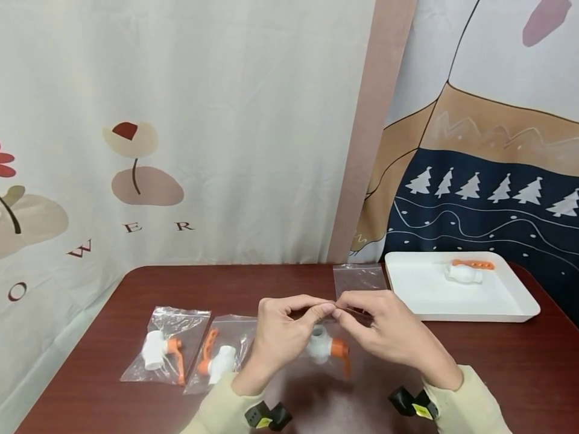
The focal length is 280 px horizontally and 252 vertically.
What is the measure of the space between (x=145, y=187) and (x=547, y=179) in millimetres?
793

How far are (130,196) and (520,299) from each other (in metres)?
0.866

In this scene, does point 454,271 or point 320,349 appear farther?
point 454,271

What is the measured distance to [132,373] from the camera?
0.504 metres

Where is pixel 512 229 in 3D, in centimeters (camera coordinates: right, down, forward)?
(50.1, 3.1, 62.6)

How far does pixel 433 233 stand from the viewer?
666mm

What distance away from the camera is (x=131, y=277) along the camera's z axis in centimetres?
74.8

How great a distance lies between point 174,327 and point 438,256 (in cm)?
63.0

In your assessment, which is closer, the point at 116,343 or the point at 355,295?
the point at 355,295

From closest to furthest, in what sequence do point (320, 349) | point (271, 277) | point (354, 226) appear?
point (320, 349) → point (354, 226) → point (271, 277)

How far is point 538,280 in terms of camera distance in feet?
2.048

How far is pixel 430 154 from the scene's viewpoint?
1.733 feet

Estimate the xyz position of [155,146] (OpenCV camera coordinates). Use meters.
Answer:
(-0.248, -0.144, 0.531)

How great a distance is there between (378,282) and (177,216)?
0.499 m

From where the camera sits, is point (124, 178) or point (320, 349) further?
point (124, 178)

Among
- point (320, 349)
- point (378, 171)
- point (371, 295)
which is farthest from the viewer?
point (378, 171)

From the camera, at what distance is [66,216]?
54.7cm

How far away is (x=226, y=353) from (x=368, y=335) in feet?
1.006

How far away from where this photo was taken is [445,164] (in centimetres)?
55.2

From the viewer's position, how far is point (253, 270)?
2.430 feet

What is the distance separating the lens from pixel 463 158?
0.542 metres

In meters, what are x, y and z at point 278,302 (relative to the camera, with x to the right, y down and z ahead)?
(-0.014, 0.124, 0.370)

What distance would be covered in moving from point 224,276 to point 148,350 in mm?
240
